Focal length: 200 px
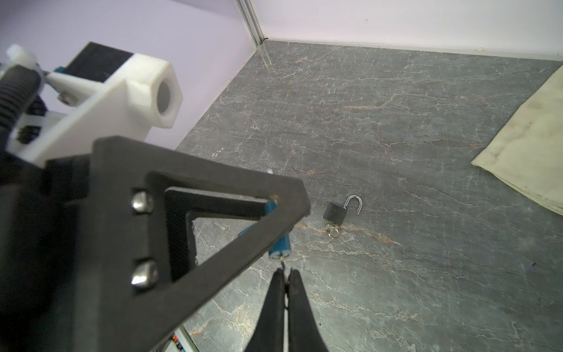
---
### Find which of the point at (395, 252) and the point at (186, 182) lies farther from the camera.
The more distant is the point at (395, 252).

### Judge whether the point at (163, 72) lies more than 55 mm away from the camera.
Yes

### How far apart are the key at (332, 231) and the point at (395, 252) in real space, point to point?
Somewhere around 94 mm.

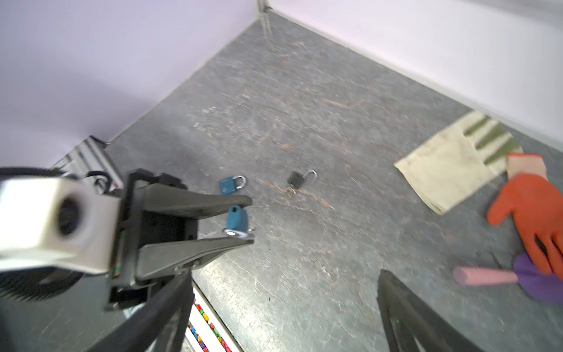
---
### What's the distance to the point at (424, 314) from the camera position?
Roughly 65 mm.

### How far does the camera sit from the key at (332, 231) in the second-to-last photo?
332 mm.

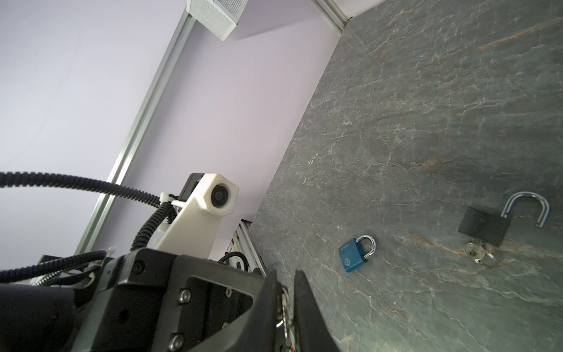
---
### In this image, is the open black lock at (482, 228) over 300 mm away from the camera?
No

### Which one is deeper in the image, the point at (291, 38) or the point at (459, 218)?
The point at (291, 38) is deeper.

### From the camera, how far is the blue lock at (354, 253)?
Estimated at 304 mm.

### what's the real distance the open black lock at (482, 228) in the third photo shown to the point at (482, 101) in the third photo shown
They're about 157 mm apart.

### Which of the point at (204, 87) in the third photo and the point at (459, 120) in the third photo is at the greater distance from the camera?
The point at (204, 87) in the third photo is more distant.

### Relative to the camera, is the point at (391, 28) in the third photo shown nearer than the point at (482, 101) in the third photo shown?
No

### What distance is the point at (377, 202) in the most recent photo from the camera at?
Roughly 320 mm from the viewpoint.

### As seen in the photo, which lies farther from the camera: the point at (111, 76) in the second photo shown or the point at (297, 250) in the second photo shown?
The farther one is the point at (111, 76) in the second photo shown.

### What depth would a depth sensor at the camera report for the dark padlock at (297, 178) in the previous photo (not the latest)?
It's roughly 460 mm from the lens.

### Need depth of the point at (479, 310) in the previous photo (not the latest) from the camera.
338 mm or so.

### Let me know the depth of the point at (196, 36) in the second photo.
That's 638 mm.

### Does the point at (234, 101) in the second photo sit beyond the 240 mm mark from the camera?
Yes

